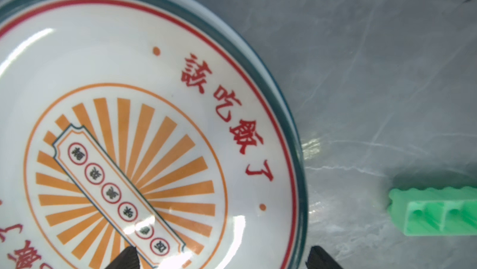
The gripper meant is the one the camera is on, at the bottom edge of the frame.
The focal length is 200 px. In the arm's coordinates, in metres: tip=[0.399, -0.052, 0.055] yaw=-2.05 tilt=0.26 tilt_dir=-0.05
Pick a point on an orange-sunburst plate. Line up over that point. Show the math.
Orange-sunburst plate: pixel (120, 155)
Where the gripper would land: (226, 237)
Gap right in the image: about -0.055 m
Gap up in the image: about 0.041 m
Image right, in the arm's axes = (cos(yaw), sin(yaw)) = (cos(-2.05), sin(-2.05)) = (-0.461, -0.887)
Image up, in the arm's axes = (-sin(yaw), cos(yaw)) = (0.887, -0.461)
Move = gap right * image right + gap up * image up = -0.055 * (-0.461, -0.887) + 0.041 * (0.887, -0.461) = (0.062, 0.030) m
New position = tip + move = (0.399, -0.052) + (0.062, 0.030) = (0.461, -0.022) m
Distance to move = sqrt(0.062^2 + 0.030^2) = 0.069 m
Lined up before the move (within 0.02 m)? 0.069 >= 0.02, so no
